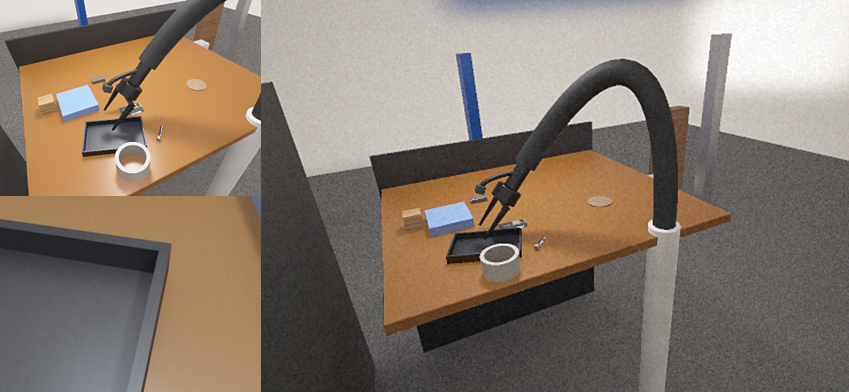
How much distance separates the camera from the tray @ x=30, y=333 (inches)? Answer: 5.7 inches.
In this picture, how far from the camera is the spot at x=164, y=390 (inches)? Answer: 5.2 inches.
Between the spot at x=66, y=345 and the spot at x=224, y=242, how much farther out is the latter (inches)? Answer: 1.0 inches.
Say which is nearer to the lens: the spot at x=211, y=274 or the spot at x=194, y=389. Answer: The spot at x=194, y=389.
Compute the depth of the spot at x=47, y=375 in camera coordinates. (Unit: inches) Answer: 5.3 inches.
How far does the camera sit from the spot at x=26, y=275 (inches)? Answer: 6.3 inches.
